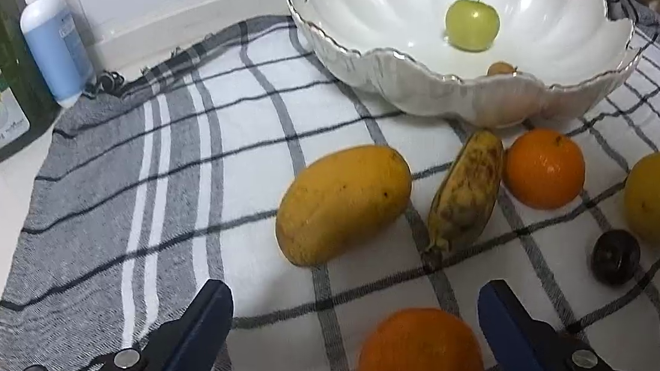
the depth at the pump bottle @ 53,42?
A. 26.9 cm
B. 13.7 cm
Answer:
A.
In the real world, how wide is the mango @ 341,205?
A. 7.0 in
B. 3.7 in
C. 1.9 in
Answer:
C.
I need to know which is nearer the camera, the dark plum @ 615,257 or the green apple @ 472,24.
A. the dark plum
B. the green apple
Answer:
A.
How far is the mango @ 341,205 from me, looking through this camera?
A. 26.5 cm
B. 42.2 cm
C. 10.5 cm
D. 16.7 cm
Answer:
D.
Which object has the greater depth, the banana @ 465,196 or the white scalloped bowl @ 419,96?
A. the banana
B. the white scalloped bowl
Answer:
B.
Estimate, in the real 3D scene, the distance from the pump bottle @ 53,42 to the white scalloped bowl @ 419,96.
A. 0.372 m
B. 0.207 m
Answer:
A.
